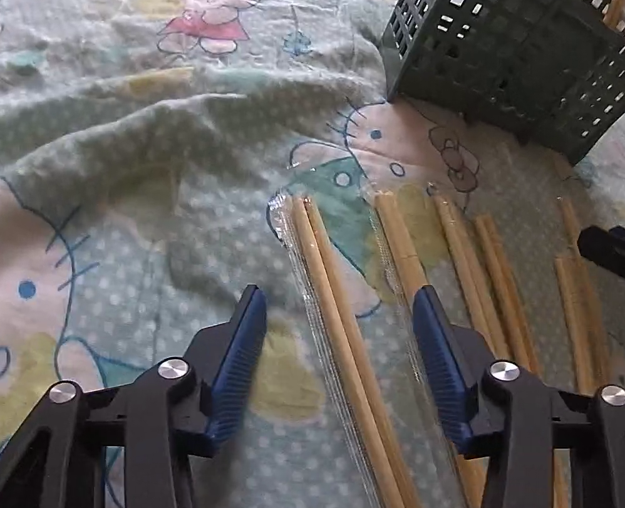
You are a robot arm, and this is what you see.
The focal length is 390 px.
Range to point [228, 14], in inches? Looks like 7.8 in.
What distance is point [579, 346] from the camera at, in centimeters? 15.7 cm from the camera.
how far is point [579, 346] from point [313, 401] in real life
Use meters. Looks like 0.138 m.
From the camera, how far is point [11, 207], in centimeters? Close to 10.4 cm.
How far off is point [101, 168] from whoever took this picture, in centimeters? About 12.2 cm.
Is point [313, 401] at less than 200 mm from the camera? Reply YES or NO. YES
